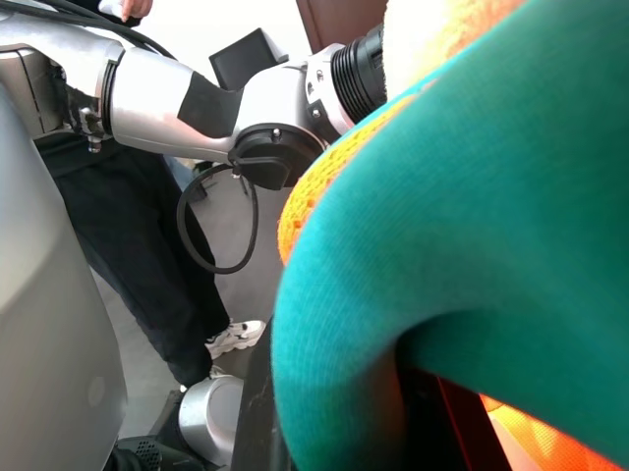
1. camera to the spot at (488,35) distance pls
About 4.3 cm.
2. Farther one, the spot at (28,101) or the spot at (311,192)?
The spot at (28,101).
3. Distance, the spot at (302,87) to the spot at (218,139)?
About 6.9 cm.
4. Checking: how far is the spot at (302,87) from my camera right now?
About 25.4 cm.
5. I need to know if the spot at (218,139) is closer than 20 cm to the camera.
No.
